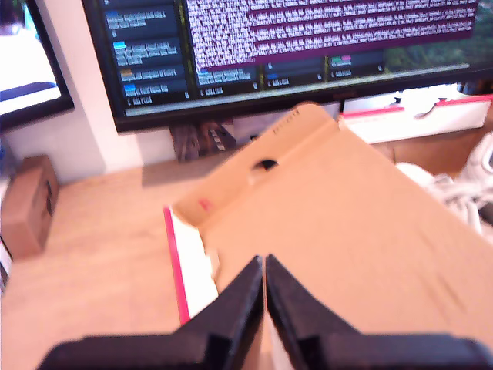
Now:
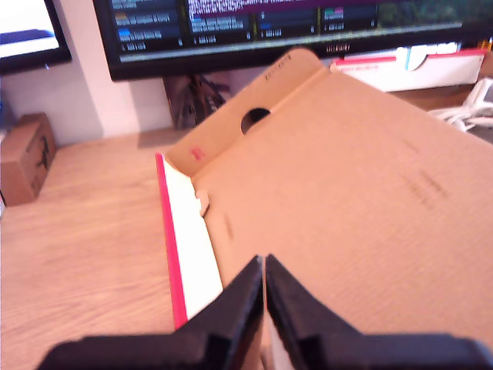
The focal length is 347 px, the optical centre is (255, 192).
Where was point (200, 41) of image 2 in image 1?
[207, 93]
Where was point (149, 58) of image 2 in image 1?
[155, 112]
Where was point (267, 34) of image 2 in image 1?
[274, 83]
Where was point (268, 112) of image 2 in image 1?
[276, 163]
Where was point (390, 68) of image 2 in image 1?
[398, 117]
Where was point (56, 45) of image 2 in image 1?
[58, 95]
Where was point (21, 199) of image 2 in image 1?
[28, 254]
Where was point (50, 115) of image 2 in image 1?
[51, 153]
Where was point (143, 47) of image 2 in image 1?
[149, 101]
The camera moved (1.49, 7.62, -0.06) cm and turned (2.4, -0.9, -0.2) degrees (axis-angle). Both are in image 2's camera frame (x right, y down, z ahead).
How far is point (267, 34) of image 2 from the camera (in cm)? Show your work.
Match in image 1: (274, 83)
Lens distortion: small
Corrected for the turn = (274, 83) rotated by (-2.4, 0.9, 0.2) degrees = (280, 99)
Shift in y = 99 − 34 = 65 px
Pixels from centre = 99 − 192 = -93 px
Depth = (focal length × move down − pixels from centre × move ahead) ÷ shift = (347 × 7.62 − (-93) × (-0.06)) ÷ 65 = (2644.14 − 5.58) ÷ 65 = 2638.56 ÷ 65 = 40.6 cm
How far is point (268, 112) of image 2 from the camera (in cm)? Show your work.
Match in image 1: (276, 163)
Lens distortion: small
Corrected for the turn = (276, 163) rotated by (-2.4, 0.9, 0.2) degrees = (281, 178)
Shift in y = 178 − 112 = 66 px
Pixels from centre = 178 − 192 = -14 px
Depth = (focal length × move down − pixels from centre × move ahead) ÷ shift = (347 × 7.62 − (-14) × (-0.06)) ÷ 66 = (2644.14 − 0.84) ÷ 66 = 2643.3 ÷ 66 = 40.1 cm
